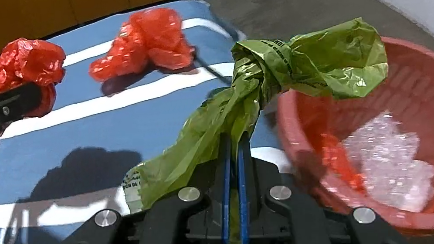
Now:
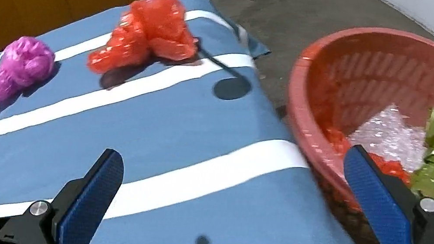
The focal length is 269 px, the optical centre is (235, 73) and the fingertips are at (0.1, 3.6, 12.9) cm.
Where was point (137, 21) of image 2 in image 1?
[135, 31]
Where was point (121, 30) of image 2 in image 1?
[121, 40]
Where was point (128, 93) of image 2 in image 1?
[127, 100]
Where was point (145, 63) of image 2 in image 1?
[143, 71]
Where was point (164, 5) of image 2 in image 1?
[161, 16]
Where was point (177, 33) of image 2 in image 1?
[173, 43]
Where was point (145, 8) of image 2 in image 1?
[143, 19]
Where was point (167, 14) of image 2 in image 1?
[164, 25]
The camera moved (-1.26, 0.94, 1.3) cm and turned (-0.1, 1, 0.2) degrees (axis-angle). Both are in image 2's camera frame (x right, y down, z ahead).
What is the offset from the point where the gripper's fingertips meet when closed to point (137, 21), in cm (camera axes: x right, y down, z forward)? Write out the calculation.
Match in image 1: (135, 31)
Lens distortion: too large to triangulate
Depth: about 27.7 cm
Right of the camera: about -10.8 cm
Down from the camera: about -5.8 cm
Offset = (right, down, depth) - fingertips = (-10.8, -5.8, 27.7) - (0.1, 3.6, 12.9) = (-10.9, -9.4, 14.8) cm
Between the fingers? no
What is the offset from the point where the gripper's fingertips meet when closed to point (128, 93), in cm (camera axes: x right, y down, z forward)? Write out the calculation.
Match in image 1: (127, 100)
Lens distortion: small
Corrected for the turn = (127, 100) rotated by (0.1, -1, -0.2) degrees = (122, 100)
Shift in y = 100 - 93 = 7 px, too small to triangulate
Depth: about 26.4 cm
Right of the camera: about -11.2 cm
Down from the camera: about 2.0 cm
Offset = (right, down, depth) - fingertips = (-11.2, 2.0, 26.4) - (0.1, 3.6, 12.9) = (-11.3, -1.6, 13.5) cm
Between the fingers? no
